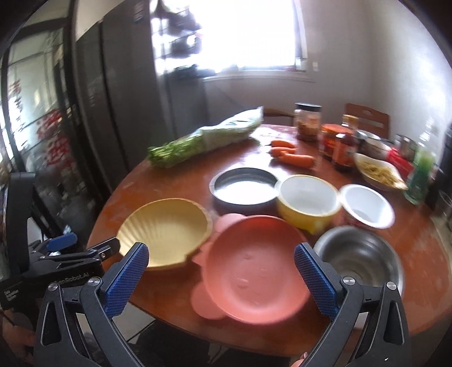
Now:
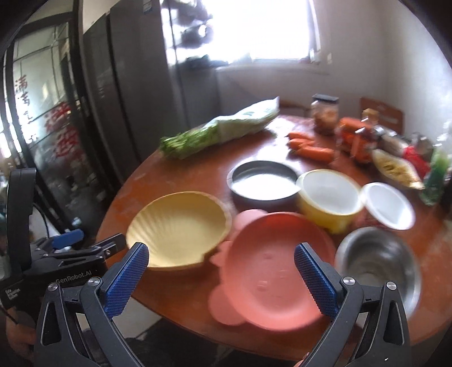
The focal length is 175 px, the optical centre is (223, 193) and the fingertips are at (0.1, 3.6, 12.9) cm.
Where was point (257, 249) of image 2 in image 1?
[237, 250]
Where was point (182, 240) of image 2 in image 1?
[167, 243]
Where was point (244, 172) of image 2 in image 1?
[227, 179]
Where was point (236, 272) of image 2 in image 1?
[216, 271]
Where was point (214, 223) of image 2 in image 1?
[197, 226]
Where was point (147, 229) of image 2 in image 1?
[135, 233]
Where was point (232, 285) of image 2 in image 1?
[213, 283]
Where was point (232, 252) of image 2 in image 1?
[212, 253]
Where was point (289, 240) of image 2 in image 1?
[268, 241]
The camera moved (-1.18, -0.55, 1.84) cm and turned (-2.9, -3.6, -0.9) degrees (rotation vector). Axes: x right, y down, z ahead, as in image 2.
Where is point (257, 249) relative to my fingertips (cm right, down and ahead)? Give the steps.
Match in image 1: (237, 250)
Lens distortion: too large to triangulate
Estimated depth ≈ 21.9 cm
Right of the camera ≈ 4.5 cm
Down from the camera ≈ 7.4 cm
Offset = (right, down, depth) − fingertips = (4.5, 7.4, 21.9) − (0.1, 3.6, 12.9) = (4.4, 3.8, 9.0) cm
Between the fingers? no
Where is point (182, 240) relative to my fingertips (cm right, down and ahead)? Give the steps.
Match in image 1: (167, 243)
Lens distortion: small
Corrected for the turn = (167, 243) rotated by (2.9, 3.6, 0.9) degrees = (179, 232)
Shift in y = 232 − 240 = -8 px, too small to triangulate
Estimated depth ≈ 24.7 cm
Right of the camera ≈ -6.0 cm
Down from the camera ≈ 7.0 cm
Offset = (right, down, depth) − fingertips = (-6.0, 7.0, 24.7) − (0.1, 3.6, 12.9) = (-6.1, 3.4, 11.8) cm
Between the fingers? no
